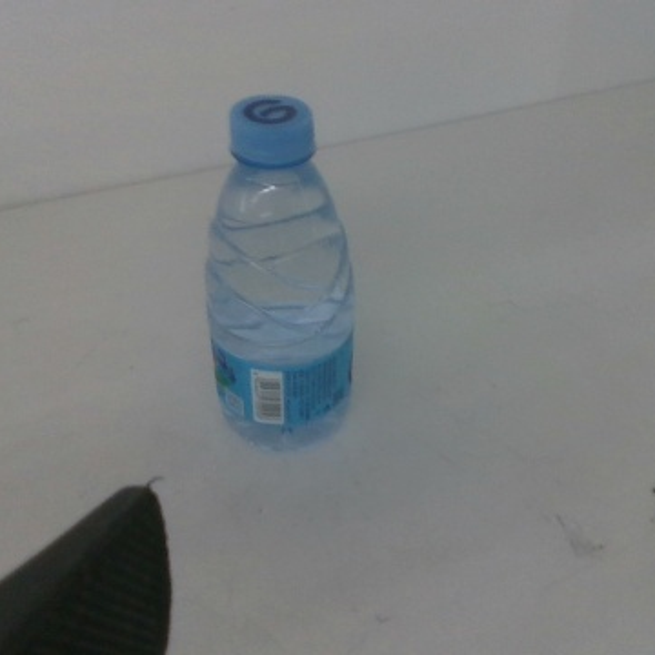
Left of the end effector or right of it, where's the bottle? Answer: Left
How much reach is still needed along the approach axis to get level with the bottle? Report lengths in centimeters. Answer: 21.8 centimetres
